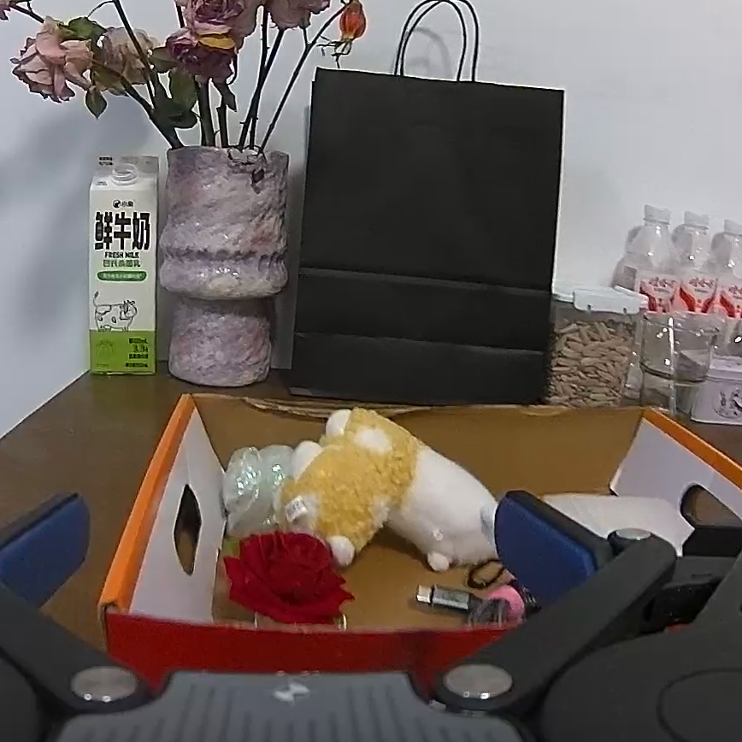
> If the cardboard box at (162, 541) were pushed sideways toward the image's middle, would it go right or left?
right
> If something struck the milk carton at (125, 182) on its left as seen in the photo, would the milk carton at (125, 182) move toward the middle or the edge of the frame?
the middle
